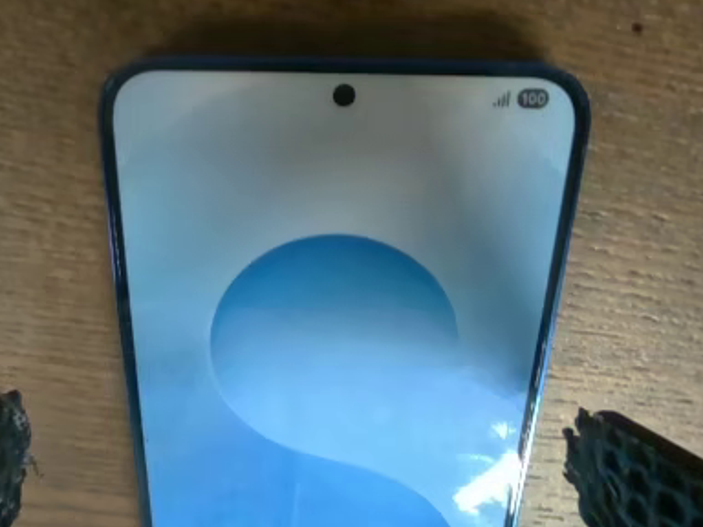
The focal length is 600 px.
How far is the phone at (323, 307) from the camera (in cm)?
10.6
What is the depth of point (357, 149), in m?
0.094
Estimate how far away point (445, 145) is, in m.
0.094
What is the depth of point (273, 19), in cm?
9.5
